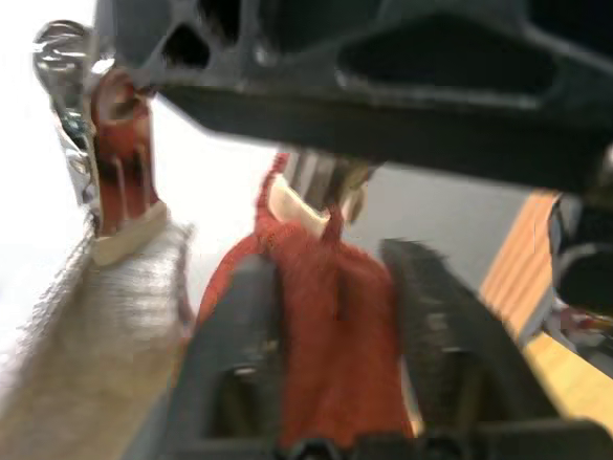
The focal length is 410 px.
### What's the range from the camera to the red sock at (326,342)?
~8.5 centimeters.

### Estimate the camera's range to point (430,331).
~6.8 centimeters.

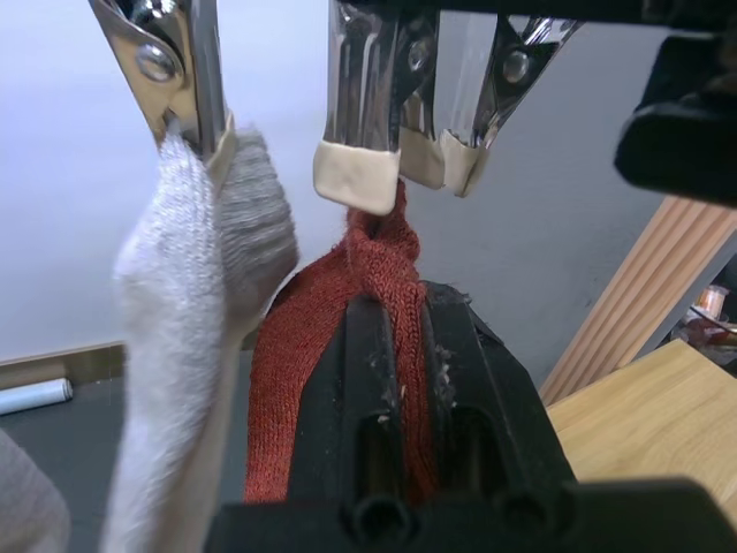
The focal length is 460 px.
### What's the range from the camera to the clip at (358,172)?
~10.4 centimeters.

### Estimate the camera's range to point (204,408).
~9.5 centimeters.

